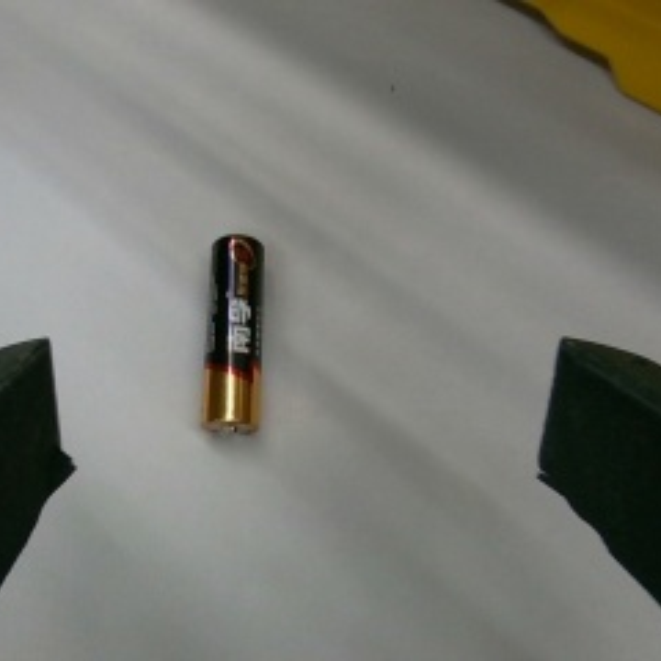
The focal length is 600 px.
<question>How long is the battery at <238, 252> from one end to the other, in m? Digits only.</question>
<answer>0.051</answer>
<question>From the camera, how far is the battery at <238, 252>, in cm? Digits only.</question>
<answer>15.4</answer>
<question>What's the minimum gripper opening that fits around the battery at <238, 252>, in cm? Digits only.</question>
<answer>1.3</answer>
